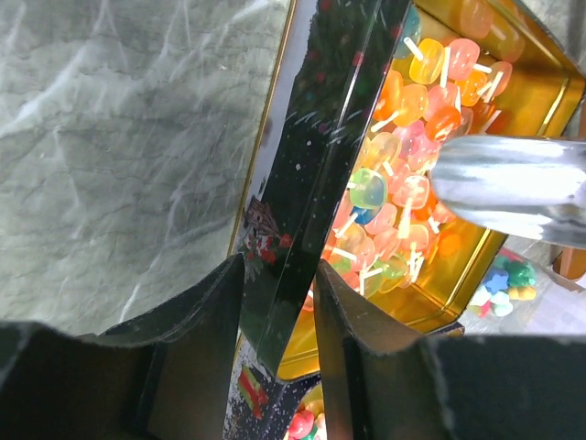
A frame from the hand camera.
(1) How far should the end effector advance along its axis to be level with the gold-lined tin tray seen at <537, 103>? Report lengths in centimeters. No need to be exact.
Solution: 11 centimeters
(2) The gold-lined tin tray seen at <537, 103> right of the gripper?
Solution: yep
